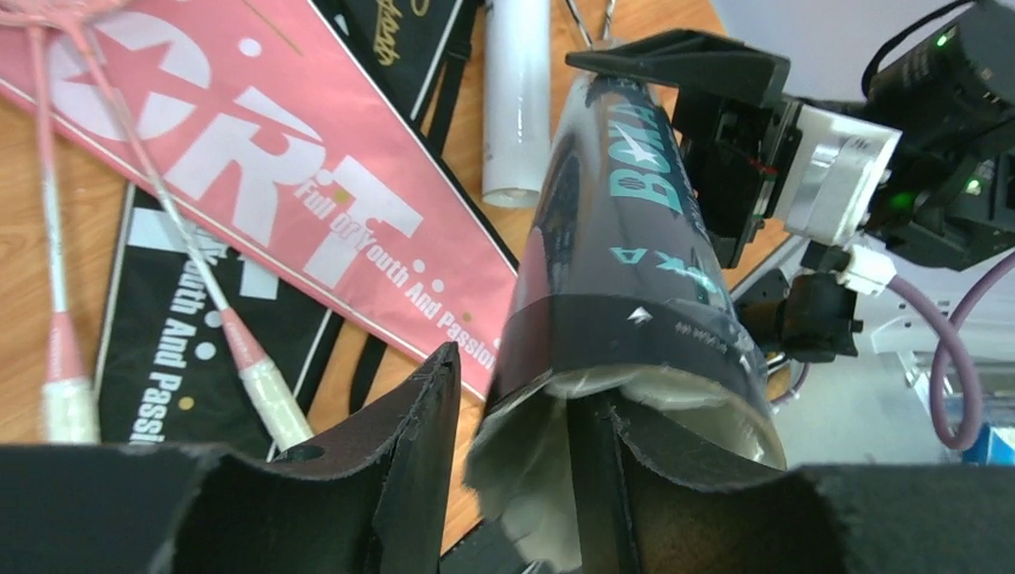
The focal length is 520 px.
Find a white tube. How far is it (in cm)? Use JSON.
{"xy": [516, 98], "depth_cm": 47.8}
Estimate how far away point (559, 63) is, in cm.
57.0
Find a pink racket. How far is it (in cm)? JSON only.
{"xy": [259, 365], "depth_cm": 37.3}
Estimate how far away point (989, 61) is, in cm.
24.2
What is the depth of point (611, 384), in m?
0.102
